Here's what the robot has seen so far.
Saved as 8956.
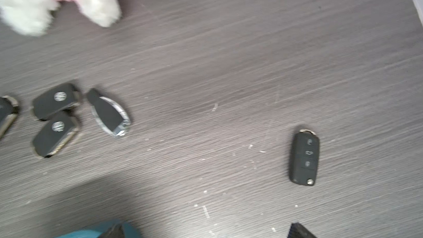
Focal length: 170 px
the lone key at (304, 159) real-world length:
0.07 m
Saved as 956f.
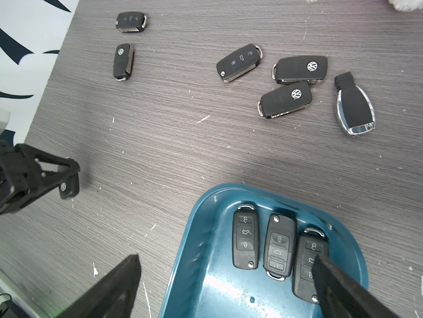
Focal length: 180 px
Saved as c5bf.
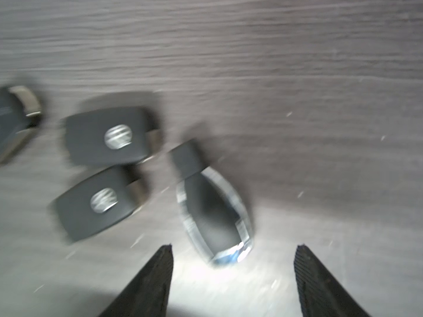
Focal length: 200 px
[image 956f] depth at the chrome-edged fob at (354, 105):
0.21 m
